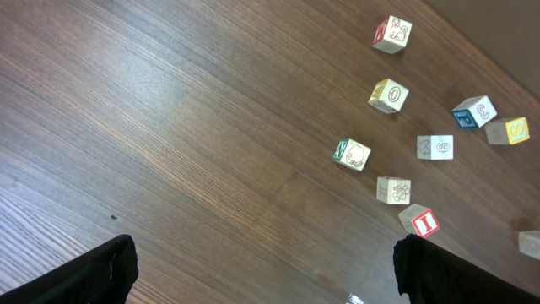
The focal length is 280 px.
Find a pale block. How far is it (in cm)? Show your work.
Pixel: (434, 144)
Opposite edges: (435, 135), (435, 160)
Size in pixels = 160 − 135 = 25 px
Actual size ≈ 3.1 cm
Depth = focal length × actual size ÷ size in pixels = 280 × 3.1 ÷ 25 = 34.7 cm
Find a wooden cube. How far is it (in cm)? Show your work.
Pixel: (394, 29)
Opposite edges: (377, 30), (408, 40)
Size in pixels = √((408 − 377)² + (40 − 30)²) = 33 px
Actual size ≈ 3.9 cm
Depth = focal length × actual size ÷ size in pixels = 280 × 3.9 ÷ 33 = 33.1 cm
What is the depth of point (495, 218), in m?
0.386
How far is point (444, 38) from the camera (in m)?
0.369
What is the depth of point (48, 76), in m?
0.315
